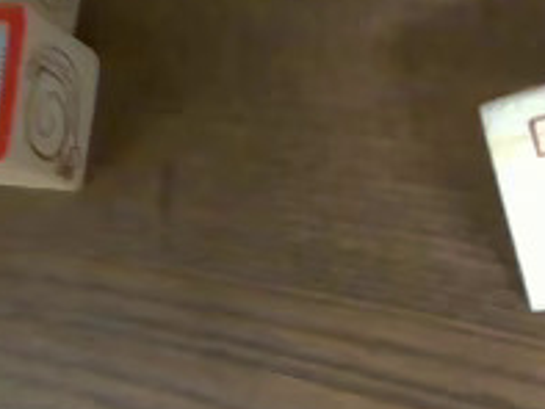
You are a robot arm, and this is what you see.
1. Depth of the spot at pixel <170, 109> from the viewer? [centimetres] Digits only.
18.5
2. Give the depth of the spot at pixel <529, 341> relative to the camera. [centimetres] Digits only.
16.2
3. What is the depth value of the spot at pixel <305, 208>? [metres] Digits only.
0.175
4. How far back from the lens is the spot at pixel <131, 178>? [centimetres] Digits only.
18.5
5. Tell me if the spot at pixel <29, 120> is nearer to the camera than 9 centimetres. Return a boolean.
False
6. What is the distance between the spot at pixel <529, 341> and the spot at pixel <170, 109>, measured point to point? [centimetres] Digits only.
8.0
